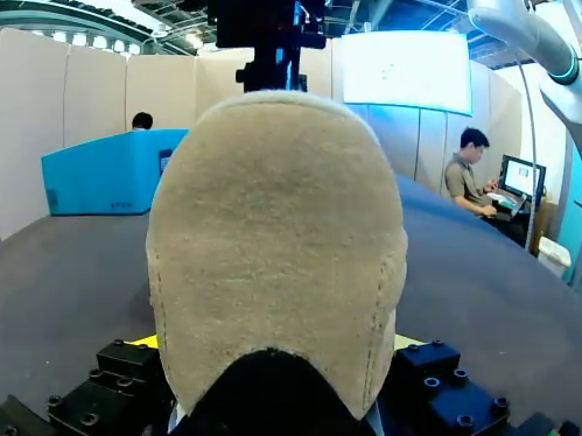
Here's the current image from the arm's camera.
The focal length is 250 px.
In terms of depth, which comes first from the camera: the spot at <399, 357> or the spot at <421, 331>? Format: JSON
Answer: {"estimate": "spot at <399, 357>"}
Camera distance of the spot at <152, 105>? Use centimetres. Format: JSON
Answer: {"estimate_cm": 212.0}
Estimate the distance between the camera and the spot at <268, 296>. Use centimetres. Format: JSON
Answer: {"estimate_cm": 5.4}
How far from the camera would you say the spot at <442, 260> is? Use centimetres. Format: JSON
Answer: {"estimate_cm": 24.1}
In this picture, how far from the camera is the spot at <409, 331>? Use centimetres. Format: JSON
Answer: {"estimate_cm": 14.3}
